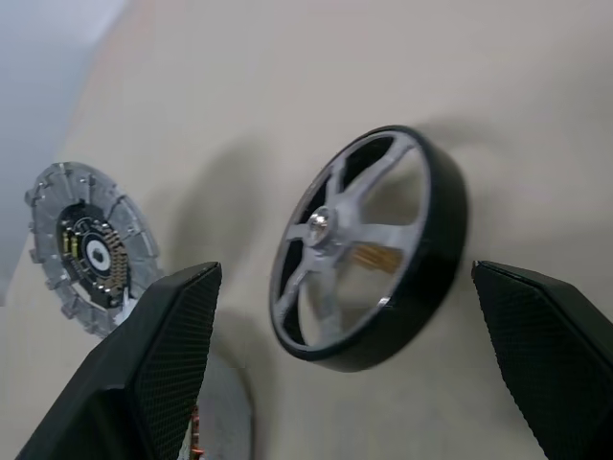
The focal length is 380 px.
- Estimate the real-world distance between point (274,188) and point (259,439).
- approximately 10.7 cm
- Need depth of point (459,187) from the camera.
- approximately 10.5 cm
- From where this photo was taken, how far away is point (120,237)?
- approximately 16.8 cm
